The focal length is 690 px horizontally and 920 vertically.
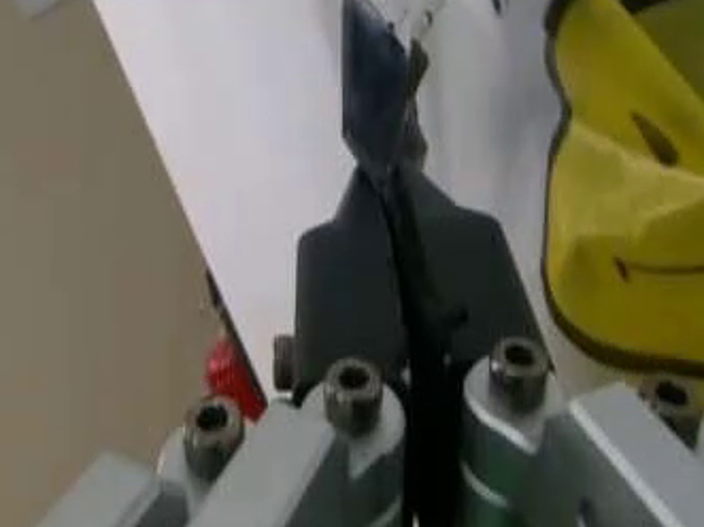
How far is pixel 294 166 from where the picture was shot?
0.646 metres

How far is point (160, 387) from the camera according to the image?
2.267 meters

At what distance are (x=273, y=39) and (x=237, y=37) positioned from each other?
2.75 inches

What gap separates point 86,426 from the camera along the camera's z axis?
2.179 m

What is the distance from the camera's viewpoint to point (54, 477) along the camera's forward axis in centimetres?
213.4

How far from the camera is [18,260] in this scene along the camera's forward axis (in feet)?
6.911

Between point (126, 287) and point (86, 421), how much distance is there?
340 millimetres

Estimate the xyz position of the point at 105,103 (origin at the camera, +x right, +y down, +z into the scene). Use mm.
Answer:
(-816, -398, 2212)

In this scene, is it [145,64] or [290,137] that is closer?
[290,137]

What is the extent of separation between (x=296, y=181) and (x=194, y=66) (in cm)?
18.7

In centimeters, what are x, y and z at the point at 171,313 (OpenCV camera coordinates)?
(-60.3, 12.4, 227.9)

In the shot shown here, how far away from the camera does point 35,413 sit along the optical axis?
83.52 inches

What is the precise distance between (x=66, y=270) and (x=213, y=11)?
1707mm

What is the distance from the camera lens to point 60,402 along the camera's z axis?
2149 millimetres

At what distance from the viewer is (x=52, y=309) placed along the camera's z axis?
84.36 inches

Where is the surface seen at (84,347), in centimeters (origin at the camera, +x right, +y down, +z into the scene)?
(-85.9, 20.1, 217.8)

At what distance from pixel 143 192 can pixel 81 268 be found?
10.64 inches

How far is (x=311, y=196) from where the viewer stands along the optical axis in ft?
2.098

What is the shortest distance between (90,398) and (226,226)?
1.532m
